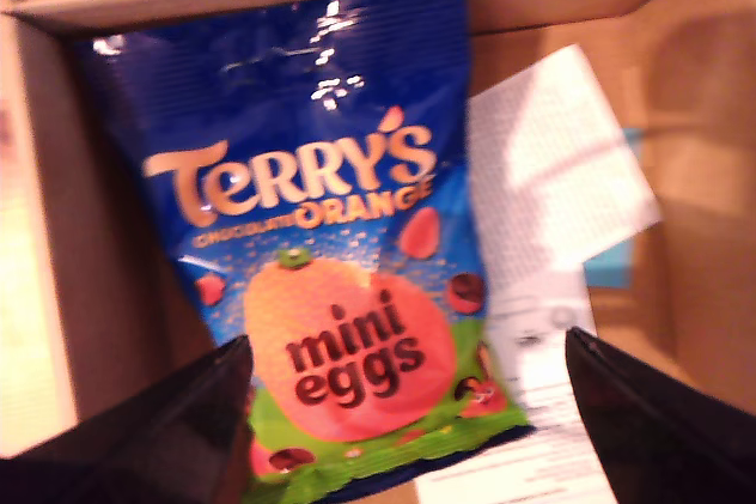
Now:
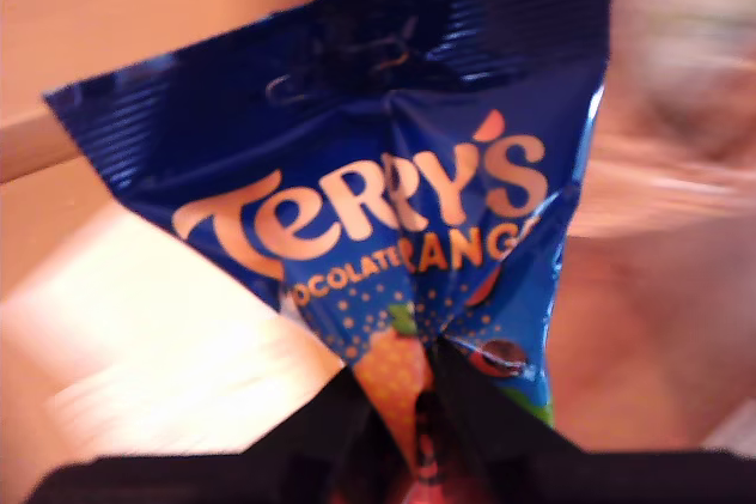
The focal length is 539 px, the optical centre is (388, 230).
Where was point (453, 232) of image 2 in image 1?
moved
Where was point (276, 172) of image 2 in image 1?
moved
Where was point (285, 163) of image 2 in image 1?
moved
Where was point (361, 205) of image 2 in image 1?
moved
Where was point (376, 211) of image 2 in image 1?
moved
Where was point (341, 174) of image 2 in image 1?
moved
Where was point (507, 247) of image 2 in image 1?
moved
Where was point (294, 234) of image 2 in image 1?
moved
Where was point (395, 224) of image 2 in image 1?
moved
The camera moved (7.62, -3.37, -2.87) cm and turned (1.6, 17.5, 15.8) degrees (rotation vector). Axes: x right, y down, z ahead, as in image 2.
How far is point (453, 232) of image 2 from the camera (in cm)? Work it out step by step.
In image 1: it moved, so can't triangulate
Depth by eye ≈ 10.7 cm
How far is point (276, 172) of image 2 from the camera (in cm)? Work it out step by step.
In image 1: it moved, so can't triangulate
Depth by eye ≈ 10.3 cm
